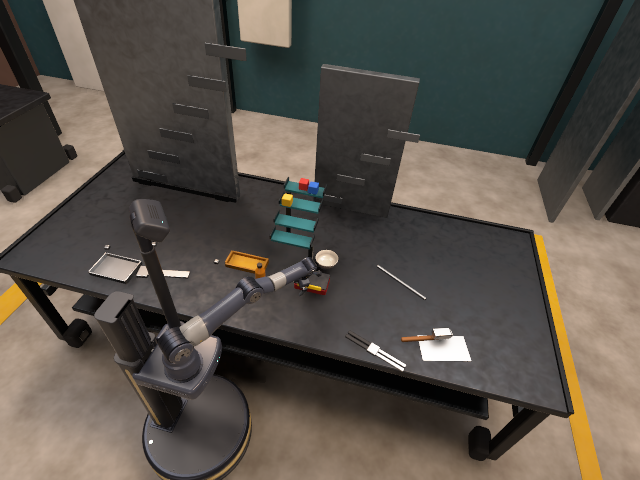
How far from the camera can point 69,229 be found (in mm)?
2356

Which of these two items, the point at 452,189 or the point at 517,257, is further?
the point at 452,189

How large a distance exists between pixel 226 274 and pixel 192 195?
782 millimetres

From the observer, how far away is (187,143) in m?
2.40

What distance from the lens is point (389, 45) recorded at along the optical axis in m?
4.40

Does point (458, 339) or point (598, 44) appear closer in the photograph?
point (458, 339)

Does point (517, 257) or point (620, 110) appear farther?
point (620, 110)

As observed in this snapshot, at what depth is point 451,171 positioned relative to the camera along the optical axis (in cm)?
460.1

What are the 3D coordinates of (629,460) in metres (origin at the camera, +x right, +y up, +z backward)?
(1.918, -1.367, -2.388)

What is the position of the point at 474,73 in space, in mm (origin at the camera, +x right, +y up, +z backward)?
(1758, 1894, -4382)

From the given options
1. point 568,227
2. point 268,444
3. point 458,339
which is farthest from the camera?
point 568,227

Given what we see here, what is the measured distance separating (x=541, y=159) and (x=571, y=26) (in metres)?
1.52

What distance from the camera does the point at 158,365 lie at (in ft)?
5.52

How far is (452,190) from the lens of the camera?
432.5cm

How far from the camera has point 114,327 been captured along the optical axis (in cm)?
145.5

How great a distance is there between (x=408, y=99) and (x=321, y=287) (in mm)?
1098

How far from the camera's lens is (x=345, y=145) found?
2306mm

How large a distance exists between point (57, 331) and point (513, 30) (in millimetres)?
4915

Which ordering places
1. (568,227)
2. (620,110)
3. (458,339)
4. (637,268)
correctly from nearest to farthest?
(458,339) → (620,110) → (637,268) → (568,227)

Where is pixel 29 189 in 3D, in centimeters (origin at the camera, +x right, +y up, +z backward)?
(-291.4, 50.7, -386.4)

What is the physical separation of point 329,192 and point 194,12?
1.25 m

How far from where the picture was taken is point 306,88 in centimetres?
498.6

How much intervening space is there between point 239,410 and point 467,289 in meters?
1.48
